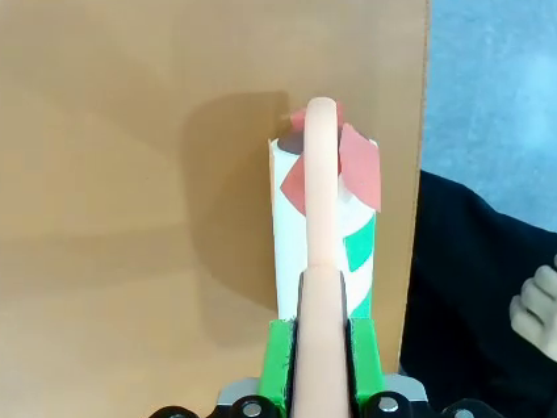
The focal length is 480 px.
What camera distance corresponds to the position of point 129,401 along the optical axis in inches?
9.62

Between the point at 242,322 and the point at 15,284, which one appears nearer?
the point at 15,284

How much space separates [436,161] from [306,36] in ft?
3.744

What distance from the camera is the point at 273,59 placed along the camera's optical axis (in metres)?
0.209

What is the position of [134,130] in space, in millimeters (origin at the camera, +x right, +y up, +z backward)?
(-63, 34, -199)

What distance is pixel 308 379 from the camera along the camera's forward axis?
0.115m

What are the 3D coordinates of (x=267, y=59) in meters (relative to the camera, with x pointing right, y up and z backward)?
(-0.006, 0.067, -0.208)

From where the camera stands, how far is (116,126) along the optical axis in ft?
0.641

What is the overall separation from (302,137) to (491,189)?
4.501ft

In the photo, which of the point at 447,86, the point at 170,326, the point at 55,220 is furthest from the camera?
the point at 447,86

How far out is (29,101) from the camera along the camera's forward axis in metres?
0.178

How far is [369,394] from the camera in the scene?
106 millimetres

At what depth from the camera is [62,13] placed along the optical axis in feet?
0.561

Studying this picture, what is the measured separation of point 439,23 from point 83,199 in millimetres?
1149

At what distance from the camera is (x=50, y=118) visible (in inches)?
7.25

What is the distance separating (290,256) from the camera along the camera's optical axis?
0.192m

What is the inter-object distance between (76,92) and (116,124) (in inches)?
0.88

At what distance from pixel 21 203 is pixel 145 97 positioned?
72mm

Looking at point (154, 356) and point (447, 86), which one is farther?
point (447, 86)

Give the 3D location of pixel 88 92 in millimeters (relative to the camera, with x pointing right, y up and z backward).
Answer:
(-80, 49, -187)

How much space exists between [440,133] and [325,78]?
43.77 inches

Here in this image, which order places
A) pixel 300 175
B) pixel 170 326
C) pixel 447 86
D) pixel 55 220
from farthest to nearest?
pixel 447 86 → pixel 170 326 → pixel 55 220 → pixel 300 175

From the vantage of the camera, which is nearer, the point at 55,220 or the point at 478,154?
the point at 55,220
